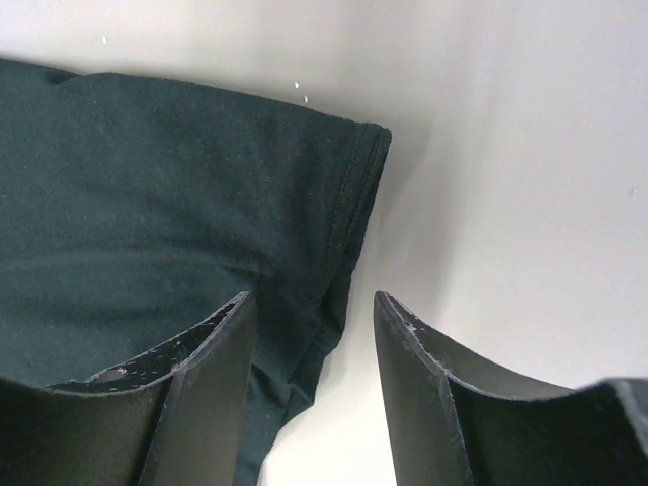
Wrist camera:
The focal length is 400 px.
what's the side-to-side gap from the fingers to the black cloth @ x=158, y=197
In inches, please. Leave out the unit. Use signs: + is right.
-2.4
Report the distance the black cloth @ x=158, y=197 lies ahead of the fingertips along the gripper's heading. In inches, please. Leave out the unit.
1.3
